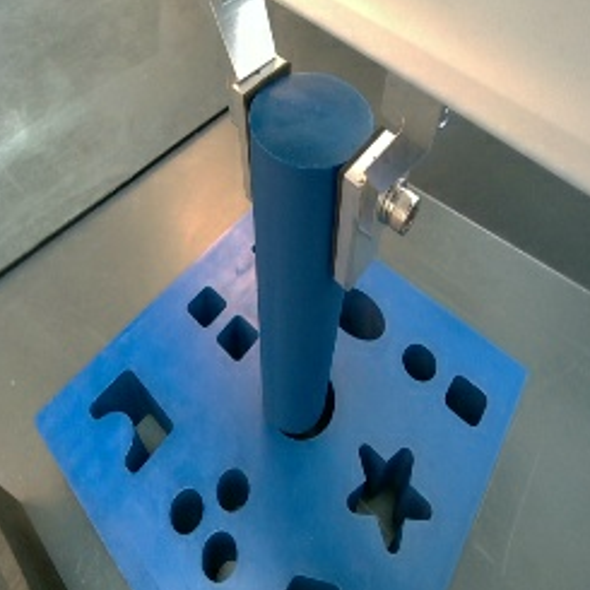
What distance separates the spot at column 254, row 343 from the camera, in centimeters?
~27.3 centimeters
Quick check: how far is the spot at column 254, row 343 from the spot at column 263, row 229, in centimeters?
~15.5 centimeters
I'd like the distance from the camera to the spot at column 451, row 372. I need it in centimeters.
~24.9 centimeters
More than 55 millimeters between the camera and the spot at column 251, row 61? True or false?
true
